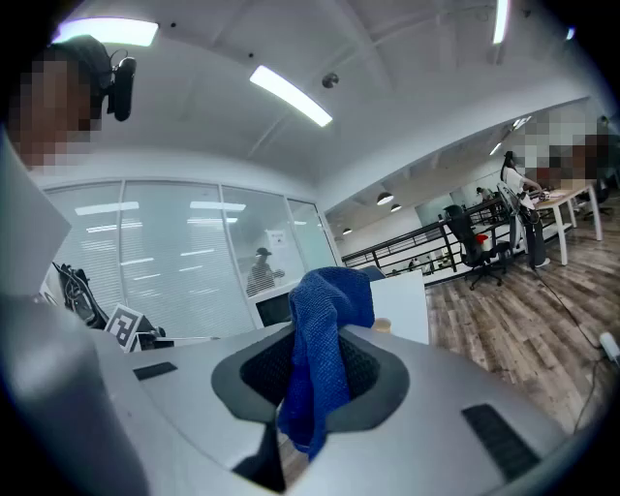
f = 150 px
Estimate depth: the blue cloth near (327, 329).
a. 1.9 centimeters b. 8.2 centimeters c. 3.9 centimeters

b

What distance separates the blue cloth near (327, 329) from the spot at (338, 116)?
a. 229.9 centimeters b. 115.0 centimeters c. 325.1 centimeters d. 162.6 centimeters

c

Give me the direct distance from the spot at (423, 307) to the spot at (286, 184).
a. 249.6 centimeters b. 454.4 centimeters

a

